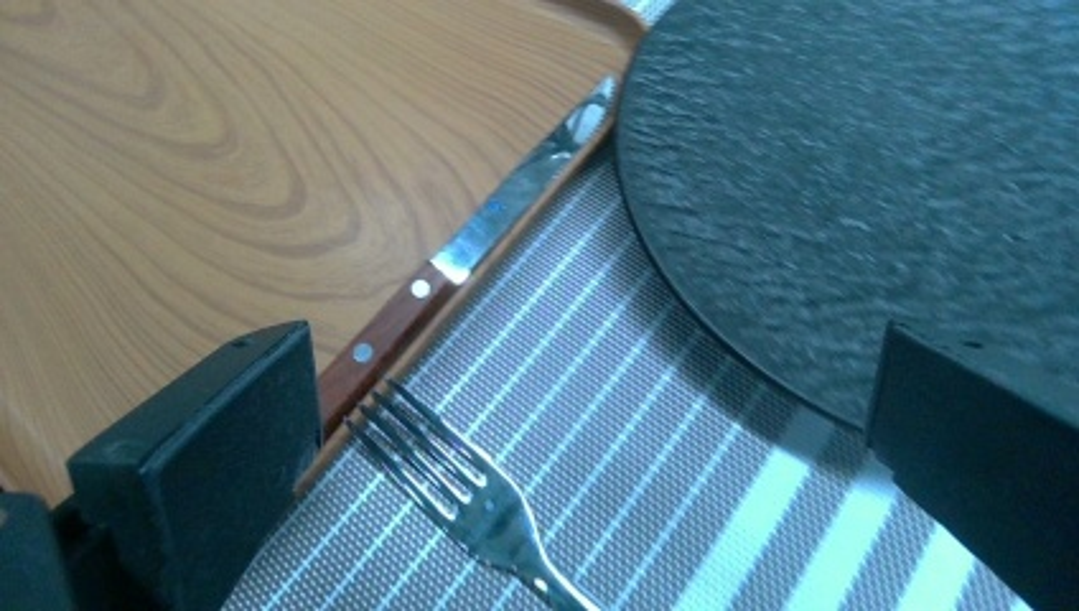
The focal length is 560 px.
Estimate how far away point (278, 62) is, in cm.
24.1
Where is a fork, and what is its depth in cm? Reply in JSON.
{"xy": [464, 490], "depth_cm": 16.5}
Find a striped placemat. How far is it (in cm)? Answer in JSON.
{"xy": [662, 421], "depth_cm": 17.0}
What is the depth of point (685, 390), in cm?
17.3
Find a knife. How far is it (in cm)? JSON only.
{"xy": [477, 255], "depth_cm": 18.8}
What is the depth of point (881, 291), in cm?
16.9
